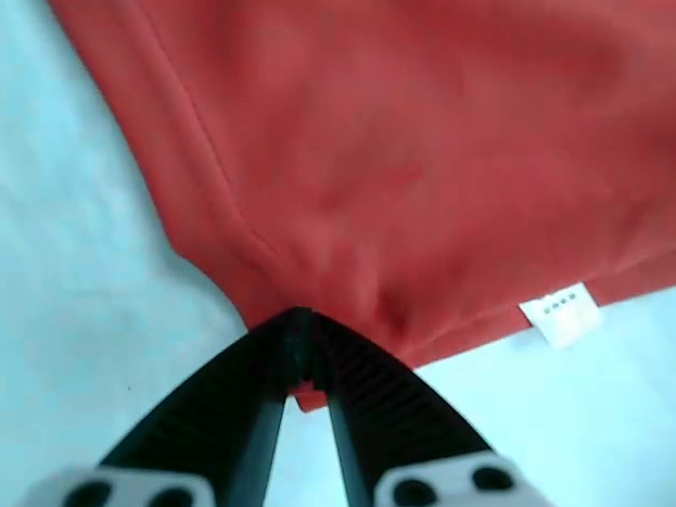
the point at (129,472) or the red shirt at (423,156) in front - the point at (129,472)
